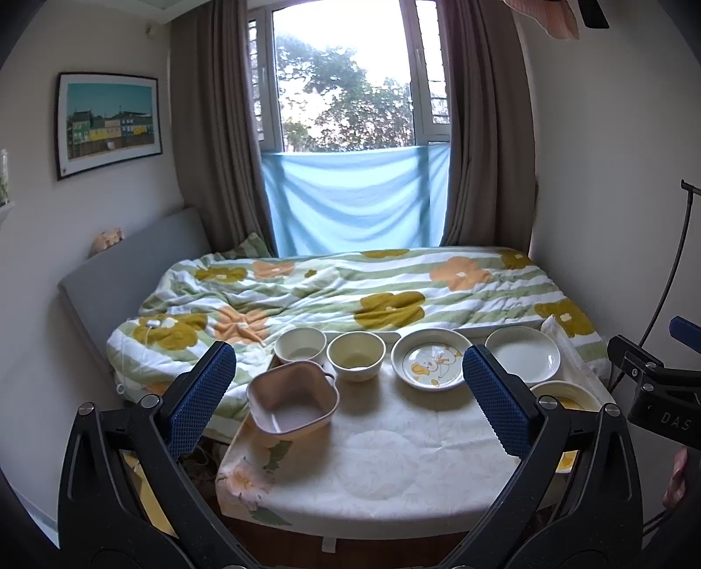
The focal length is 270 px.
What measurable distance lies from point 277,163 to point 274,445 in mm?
1469

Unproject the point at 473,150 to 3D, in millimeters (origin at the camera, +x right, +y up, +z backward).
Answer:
(659, 642, -1230)

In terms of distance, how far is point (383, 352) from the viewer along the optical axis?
0.521 meters

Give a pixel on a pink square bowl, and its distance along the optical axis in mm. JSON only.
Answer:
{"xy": [292, 404], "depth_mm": 495}

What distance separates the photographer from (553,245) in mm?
1169

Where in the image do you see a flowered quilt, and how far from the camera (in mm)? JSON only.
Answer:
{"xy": [351, 298], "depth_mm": 1207}

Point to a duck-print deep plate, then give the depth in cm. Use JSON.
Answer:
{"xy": [432, 359], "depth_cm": 56.9}

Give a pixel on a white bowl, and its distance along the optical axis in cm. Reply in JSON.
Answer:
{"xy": [300, 345], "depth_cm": 63.4}

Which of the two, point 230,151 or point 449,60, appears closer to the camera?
point 449,60

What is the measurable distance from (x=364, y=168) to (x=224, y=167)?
0.805 m

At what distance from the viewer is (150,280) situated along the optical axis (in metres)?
1.050

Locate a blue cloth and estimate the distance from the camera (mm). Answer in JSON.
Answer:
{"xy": [355, 201], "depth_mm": 1576}

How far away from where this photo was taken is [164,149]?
1184 millimetres

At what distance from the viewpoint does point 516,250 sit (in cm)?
144.0

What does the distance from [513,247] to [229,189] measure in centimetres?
177.1

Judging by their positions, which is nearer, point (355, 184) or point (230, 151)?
point (230, 151)

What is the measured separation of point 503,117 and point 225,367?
1.625 m

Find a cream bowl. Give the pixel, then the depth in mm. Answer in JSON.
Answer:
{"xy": [356, 355], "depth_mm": 586}

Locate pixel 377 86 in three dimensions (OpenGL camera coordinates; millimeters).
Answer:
(159, 1040, -1263)

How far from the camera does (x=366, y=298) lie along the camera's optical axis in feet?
3.883

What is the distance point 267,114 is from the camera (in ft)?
4.322

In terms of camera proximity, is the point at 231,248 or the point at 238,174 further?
the point at 231,248

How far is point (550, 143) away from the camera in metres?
1.007
